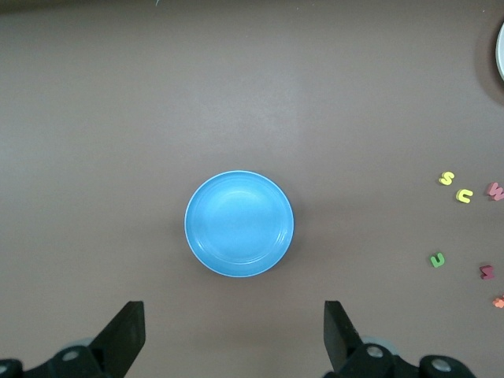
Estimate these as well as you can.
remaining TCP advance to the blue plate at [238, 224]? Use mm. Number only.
408
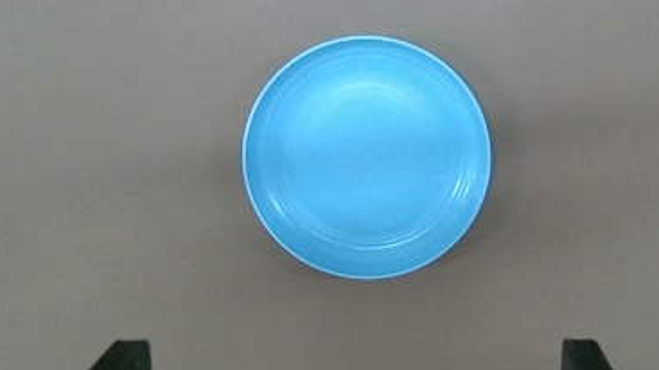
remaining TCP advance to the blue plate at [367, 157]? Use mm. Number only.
409
